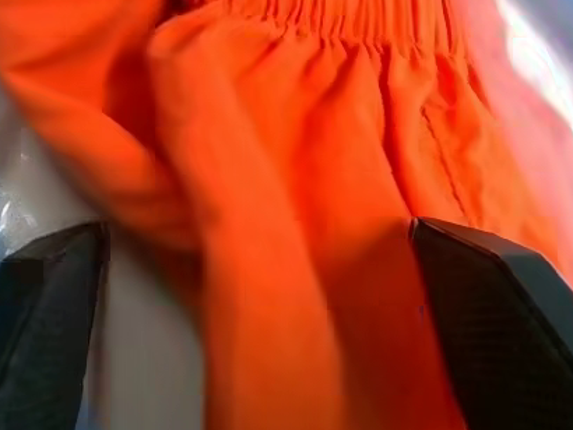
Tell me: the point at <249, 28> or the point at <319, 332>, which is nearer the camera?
the point at <319, 332>
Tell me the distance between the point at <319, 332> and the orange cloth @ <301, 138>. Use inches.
~1.6in
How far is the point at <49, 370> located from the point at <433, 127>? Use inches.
~3.7in
